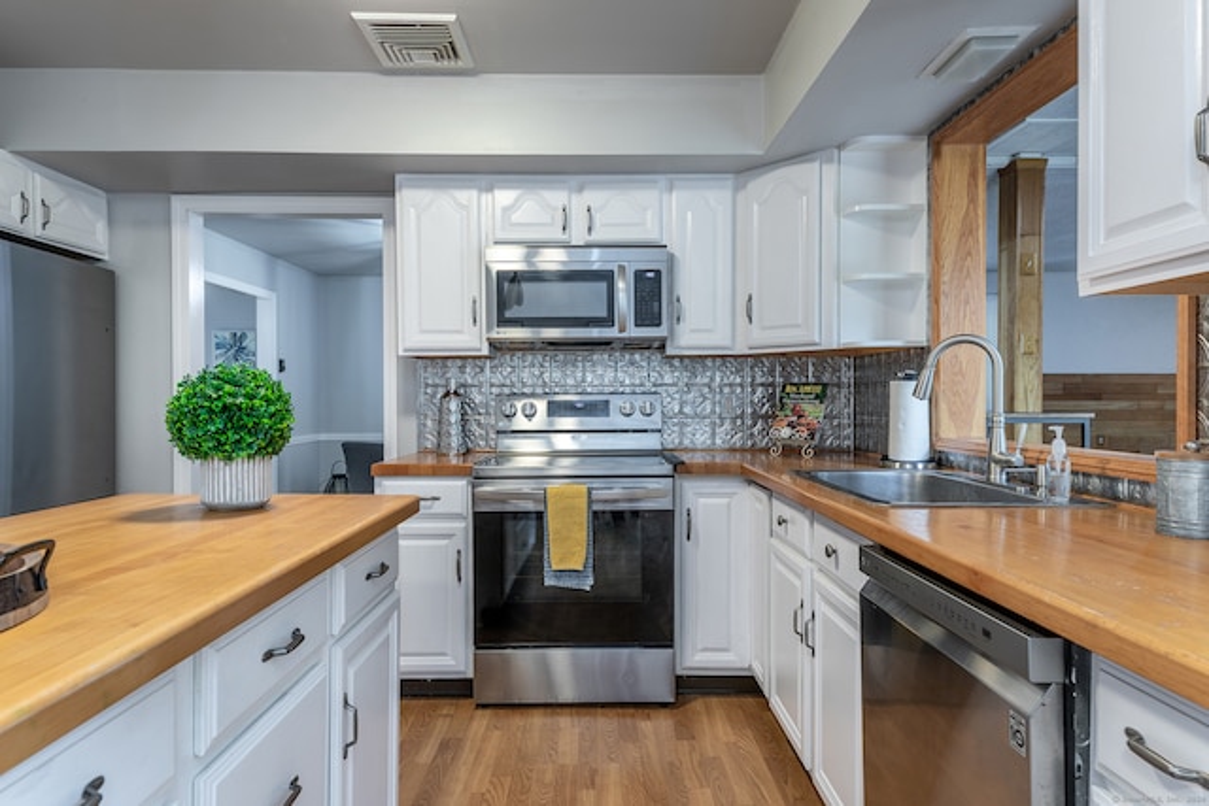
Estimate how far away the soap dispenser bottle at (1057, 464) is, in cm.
152.1
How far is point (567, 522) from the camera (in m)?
2.436
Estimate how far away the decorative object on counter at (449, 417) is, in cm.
297.9
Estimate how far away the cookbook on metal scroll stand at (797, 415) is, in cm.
293.2
